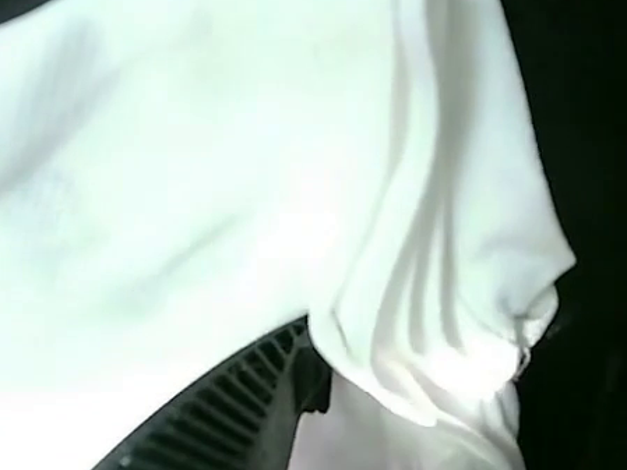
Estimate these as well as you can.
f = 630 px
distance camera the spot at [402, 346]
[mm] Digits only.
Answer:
120
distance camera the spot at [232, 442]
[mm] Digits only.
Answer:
96
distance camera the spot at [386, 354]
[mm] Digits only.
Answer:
120
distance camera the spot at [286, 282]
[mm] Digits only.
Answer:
125
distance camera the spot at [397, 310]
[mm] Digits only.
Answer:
119
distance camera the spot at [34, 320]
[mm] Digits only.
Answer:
136
